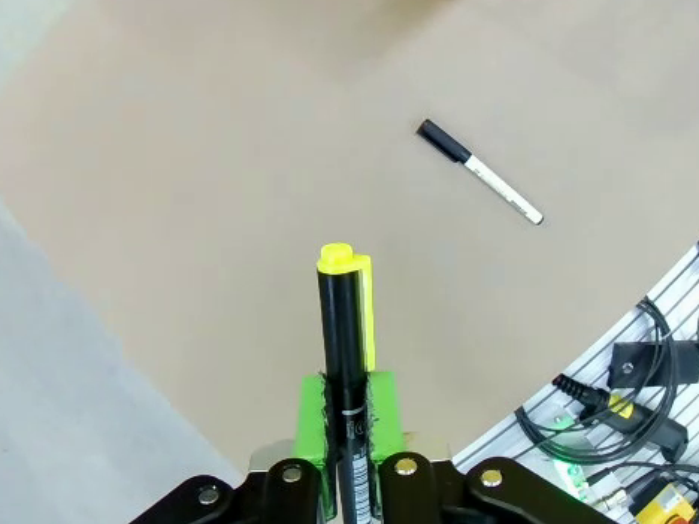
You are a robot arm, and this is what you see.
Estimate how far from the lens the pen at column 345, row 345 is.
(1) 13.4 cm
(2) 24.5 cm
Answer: (1)
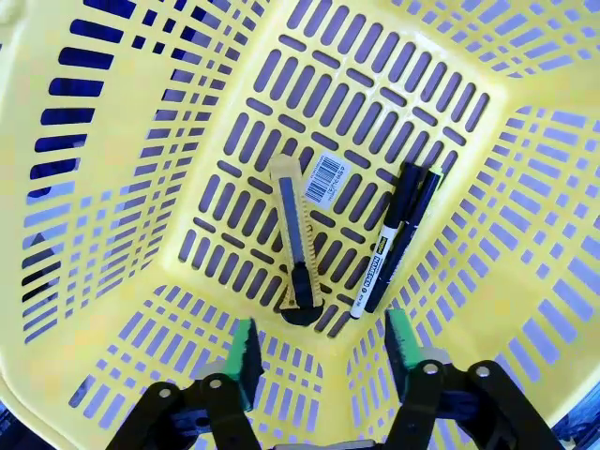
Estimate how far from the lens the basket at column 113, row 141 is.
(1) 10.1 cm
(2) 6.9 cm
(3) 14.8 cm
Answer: (3)
